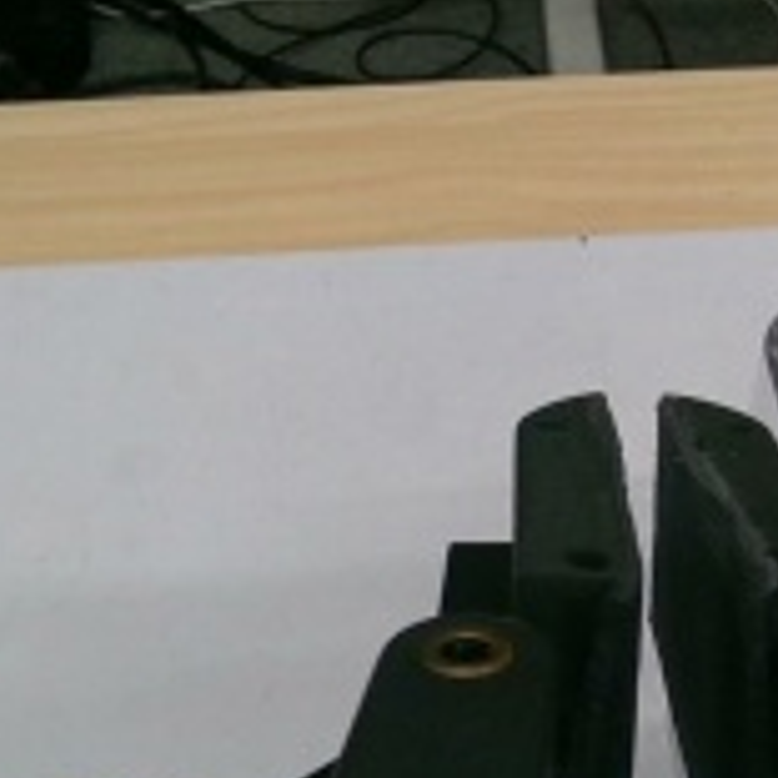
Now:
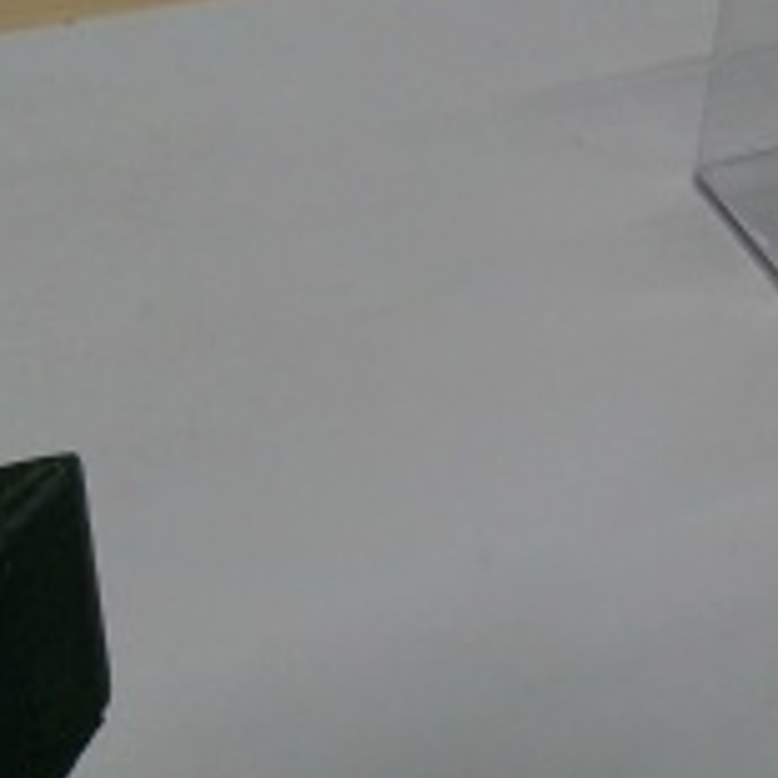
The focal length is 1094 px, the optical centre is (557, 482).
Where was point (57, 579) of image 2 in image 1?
on the gripper
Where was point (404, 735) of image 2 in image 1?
out of view
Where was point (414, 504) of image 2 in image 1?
out of view
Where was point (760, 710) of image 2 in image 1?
out of view
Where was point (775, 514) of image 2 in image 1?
out of view
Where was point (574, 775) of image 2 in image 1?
out of view
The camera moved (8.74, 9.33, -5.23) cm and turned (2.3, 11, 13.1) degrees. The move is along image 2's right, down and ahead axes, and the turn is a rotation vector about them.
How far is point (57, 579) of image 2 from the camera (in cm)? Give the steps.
Match in image 1: it moves with the camera, so can't triangulate
Depth ≈ 8.3 cm
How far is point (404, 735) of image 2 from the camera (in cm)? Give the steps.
Match in image 1: out of view, so can't triangulate
Depth ≈ 18.9 cm
